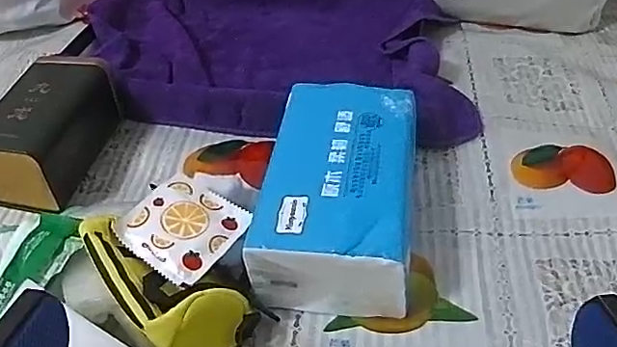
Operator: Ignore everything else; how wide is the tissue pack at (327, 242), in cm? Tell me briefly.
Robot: To grasp the tissue pack at (327, 242), the gripper must open about 8.6 cm.
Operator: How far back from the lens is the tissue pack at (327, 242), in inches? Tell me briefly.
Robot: In this image, the depth of the tissue pack at (327, 242) is roughly 12.3 in.
